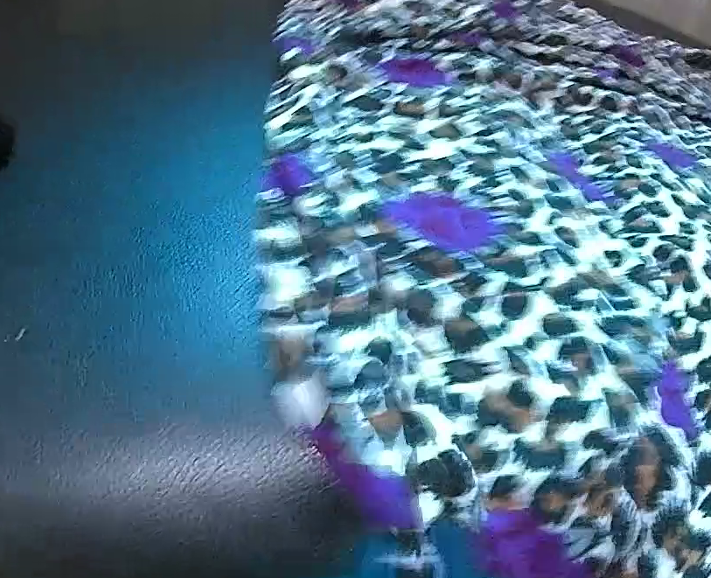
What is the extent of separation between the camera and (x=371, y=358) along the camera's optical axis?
0.439 feet

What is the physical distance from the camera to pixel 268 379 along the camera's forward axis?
5.65 inches

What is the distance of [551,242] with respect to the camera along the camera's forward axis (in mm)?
172

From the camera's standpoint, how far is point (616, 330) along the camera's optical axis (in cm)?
14.8

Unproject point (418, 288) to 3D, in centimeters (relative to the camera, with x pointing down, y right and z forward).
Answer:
(0.0, 1.8, 15.1)

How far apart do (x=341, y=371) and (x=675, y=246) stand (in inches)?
5.61

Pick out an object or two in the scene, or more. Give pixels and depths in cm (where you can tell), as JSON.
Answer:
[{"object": "leopard-print garment", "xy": [556, 270], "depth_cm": 16.2}, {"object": "black padded table", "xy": [58, 323]}]

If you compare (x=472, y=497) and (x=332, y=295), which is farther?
(x=332, y=295)

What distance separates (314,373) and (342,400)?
1.0 centimetres

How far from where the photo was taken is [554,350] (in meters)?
0.139

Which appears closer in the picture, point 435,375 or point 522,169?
point 435,375

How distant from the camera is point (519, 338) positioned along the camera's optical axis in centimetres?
14.1

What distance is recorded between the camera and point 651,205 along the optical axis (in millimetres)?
200

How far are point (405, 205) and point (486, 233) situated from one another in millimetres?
28

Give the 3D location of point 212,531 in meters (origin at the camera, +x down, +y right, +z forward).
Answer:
(0.058, -0.037, 0.119)

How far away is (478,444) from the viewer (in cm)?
11.7

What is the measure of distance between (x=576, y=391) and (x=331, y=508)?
0.228 ft

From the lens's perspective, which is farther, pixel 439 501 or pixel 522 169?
pixel 522 169
